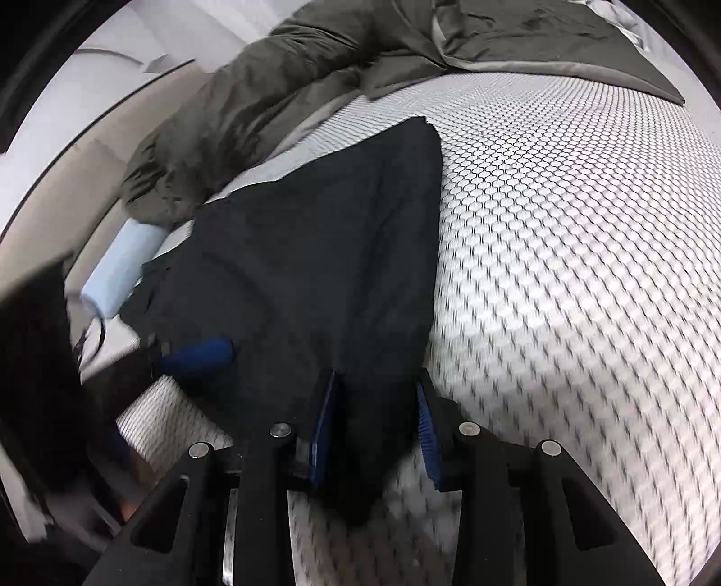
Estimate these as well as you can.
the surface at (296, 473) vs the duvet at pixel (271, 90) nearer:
surface at (296, 473)
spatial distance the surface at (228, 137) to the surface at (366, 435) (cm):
61
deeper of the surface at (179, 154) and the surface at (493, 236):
surface at (179, 154)
